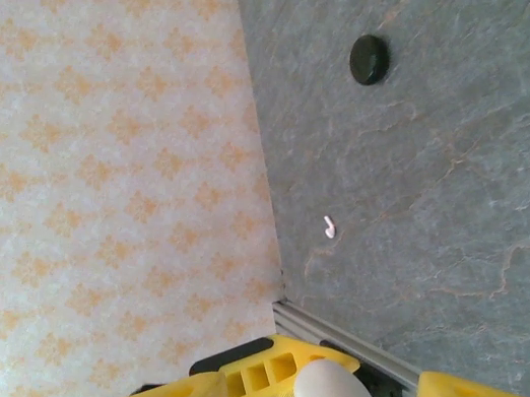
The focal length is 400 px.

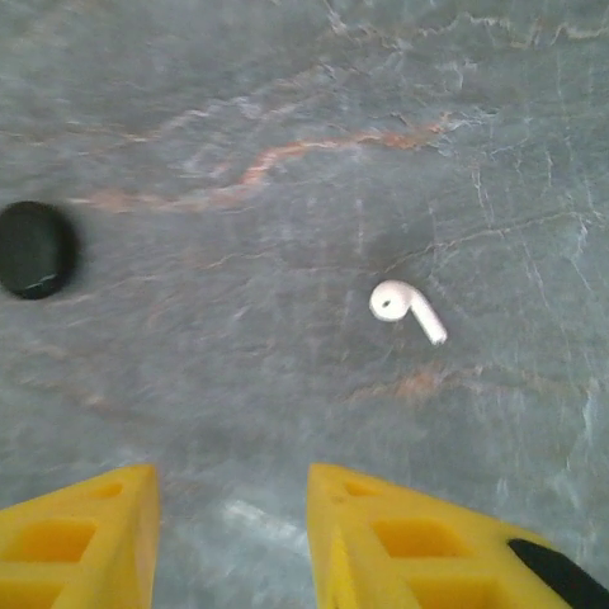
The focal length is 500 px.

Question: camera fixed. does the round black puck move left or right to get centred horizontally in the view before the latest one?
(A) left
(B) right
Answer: (A) left

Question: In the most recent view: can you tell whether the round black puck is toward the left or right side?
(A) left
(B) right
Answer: (A) left

